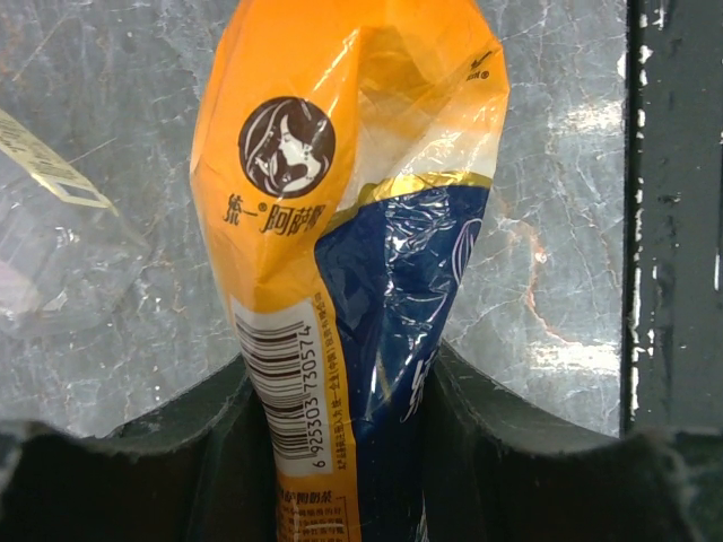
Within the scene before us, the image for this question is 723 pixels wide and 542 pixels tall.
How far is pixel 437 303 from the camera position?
3.73 inches

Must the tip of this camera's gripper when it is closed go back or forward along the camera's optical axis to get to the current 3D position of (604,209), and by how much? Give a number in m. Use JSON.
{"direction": "forward", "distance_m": 0.115}

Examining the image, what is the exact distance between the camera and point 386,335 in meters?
0.09

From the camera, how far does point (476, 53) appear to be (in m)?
0.09

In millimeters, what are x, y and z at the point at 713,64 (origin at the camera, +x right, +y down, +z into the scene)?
(180, -105, 249)

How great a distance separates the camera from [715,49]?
9.79 inches

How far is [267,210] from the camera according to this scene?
66mm

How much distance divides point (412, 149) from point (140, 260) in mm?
283

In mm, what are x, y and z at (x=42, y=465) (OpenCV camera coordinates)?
(-22, 14, 34)

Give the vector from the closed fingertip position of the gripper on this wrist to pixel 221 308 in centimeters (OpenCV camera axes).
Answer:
(-8.7, 0.6, 16.7)

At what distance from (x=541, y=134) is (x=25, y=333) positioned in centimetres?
30.4

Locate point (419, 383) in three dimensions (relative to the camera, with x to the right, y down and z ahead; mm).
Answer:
(11, 21, 93)

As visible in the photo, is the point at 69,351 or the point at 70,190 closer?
the point at 70,190

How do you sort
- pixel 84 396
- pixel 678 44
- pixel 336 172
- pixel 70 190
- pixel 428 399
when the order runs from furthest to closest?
pixel 84 396 → pixel 70 190 → pixel 678 44 → pixel 428 399 → pixel 336 172

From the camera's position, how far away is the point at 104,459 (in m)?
0.03

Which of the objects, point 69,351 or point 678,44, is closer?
point 678,44

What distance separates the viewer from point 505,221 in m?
0.28

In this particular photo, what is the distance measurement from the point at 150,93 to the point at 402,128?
28.6 cm

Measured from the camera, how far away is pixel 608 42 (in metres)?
0.26

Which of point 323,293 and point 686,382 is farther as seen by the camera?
point 686,382

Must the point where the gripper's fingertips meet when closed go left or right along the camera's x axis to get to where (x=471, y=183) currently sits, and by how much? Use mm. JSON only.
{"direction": "right", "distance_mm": 25}

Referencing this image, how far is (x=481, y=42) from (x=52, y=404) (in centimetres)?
38.5

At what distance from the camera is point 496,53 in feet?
0.30

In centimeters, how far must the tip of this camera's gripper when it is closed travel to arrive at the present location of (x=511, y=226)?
16.0

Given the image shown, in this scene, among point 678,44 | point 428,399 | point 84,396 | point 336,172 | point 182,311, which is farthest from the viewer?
point 84,396

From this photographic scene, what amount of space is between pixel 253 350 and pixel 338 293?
0.67 inches
